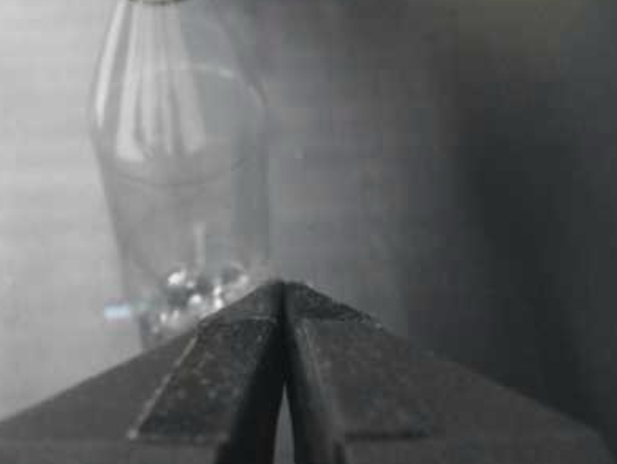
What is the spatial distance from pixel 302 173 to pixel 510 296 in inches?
4.61

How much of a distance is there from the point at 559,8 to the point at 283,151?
7.54 inches

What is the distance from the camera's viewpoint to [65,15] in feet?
1.902

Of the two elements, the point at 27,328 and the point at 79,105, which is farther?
the point at 79,105

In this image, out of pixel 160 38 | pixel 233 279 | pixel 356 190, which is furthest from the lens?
pixel 356 190

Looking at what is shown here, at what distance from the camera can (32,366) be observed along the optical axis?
41.7 cm

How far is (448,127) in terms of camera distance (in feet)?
1.699

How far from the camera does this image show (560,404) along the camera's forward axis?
1.335 ft

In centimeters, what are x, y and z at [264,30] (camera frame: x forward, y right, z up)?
(57.1, -2.4, 11.1)

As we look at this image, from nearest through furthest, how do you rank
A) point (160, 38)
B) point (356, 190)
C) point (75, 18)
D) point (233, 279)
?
point (160, 38) < point (233, 279) < point (356, 190) < point (75, 18)

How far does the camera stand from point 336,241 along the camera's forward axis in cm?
46.5

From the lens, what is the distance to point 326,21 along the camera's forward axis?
0.577 metres

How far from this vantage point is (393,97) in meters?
0.533

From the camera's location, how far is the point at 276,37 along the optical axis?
1.861ft

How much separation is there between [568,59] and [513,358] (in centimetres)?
20.3

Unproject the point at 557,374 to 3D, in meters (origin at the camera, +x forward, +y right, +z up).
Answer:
(0.417, 0.101, -0.058)

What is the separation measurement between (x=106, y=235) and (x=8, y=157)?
75mm

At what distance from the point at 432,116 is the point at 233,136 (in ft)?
0.658

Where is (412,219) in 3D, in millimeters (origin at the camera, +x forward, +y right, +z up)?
(475, 48, 6)

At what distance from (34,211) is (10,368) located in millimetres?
90

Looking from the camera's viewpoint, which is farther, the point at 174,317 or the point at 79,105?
the point at 79,105

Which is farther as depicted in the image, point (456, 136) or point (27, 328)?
point (456, 136)

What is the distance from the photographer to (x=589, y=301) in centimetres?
44.2
